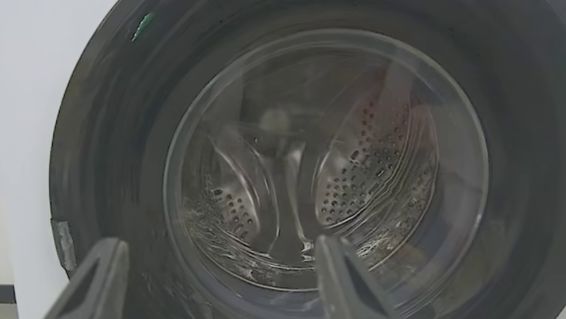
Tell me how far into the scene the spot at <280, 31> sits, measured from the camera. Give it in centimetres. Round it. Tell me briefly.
From the viewpoint of this photo, the spot at <280, 31> is 42cm away.

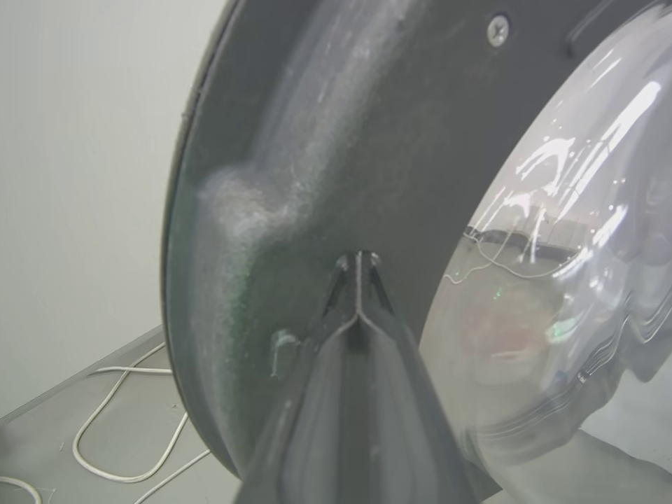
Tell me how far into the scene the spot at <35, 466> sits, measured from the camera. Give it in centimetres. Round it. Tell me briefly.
From the viewpoint of this photo, the spot at <35, 466> is 68cm away.

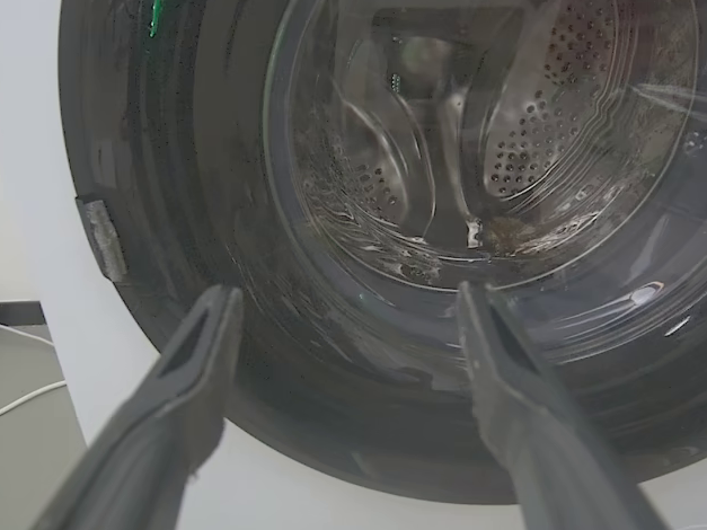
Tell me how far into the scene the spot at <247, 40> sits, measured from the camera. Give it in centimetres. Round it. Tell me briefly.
From the viewpoint of this photo, the spot at <247, 40> is 28cm away.

